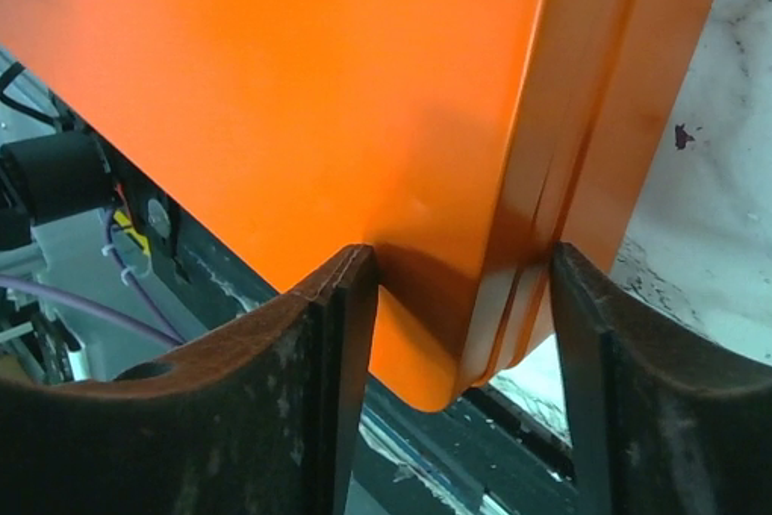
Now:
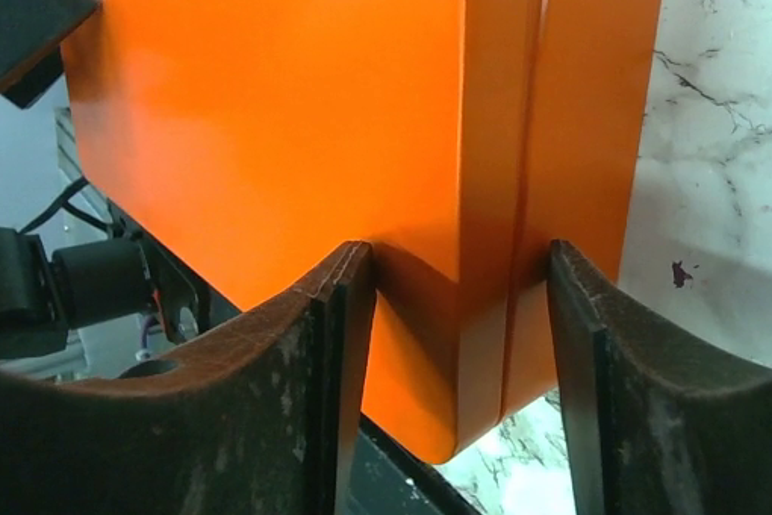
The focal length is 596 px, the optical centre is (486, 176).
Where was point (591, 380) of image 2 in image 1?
on the gripper
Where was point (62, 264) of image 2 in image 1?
[13, 159]
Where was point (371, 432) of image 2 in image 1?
hidden
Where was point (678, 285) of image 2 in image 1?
[680, 147]
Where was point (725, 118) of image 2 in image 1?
out of view
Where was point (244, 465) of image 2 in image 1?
on the gripper
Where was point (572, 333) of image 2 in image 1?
on the gripper
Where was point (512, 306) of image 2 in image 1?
moved
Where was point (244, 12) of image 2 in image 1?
out of view
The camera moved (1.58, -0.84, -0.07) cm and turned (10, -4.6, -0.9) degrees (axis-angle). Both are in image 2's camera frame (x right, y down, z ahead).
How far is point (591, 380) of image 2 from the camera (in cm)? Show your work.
In image 1: it moves with the camera, so can't triangulate
Depth by eye ≈ 8.9 cm
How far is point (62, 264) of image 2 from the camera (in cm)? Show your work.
In image 1: (13, 159)
Lens distortion: too large to triangulate
Depth by eye ≈ 42.9 cm
